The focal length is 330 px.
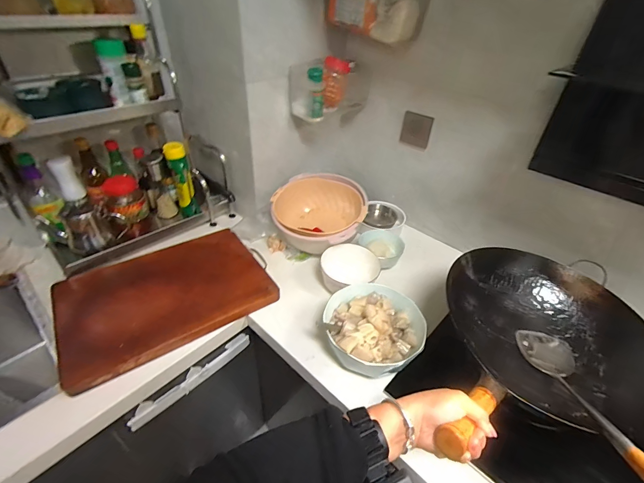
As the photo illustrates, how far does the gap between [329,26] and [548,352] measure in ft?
3.184

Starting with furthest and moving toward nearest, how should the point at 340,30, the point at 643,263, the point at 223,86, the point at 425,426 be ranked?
the point at 223,86 → the point at 340,30 → the point at 643,263 → the point at 425,426

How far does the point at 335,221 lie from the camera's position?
1.008 meters

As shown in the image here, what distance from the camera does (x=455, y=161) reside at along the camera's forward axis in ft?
3.231

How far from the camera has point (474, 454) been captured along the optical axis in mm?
346

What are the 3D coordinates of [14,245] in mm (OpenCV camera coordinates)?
(-800, 11, 846)

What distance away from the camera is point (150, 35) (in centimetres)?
81.4

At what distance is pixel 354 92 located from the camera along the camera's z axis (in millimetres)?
1078

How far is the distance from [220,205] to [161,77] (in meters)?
0.379

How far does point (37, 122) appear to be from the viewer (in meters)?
0.661

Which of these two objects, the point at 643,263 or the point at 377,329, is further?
the point at 643,263

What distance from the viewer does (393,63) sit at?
2.998 feet

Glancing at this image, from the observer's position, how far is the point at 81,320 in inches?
26.97

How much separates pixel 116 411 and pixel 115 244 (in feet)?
1.409

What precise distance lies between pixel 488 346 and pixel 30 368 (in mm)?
1159

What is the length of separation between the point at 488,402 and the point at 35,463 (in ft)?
2.310

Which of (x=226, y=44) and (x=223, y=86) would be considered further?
(x=223, y=86)

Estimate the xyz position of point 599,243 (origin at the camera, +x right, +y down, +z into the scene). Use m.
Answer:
(0.679, 0.005, 0.798)

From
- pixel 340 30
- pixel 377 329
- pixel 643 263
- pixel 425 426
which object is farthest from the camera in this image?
pixel 340 30

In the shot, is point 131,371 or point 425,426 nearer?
point 425,426

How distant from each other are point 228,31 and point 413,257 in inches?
33.89

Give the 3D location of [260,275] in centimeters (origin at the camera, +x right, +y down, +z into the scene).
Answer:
(-15.6, 8.7, 82.7)

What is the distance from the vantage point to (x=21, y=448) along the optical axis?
1.750 feet
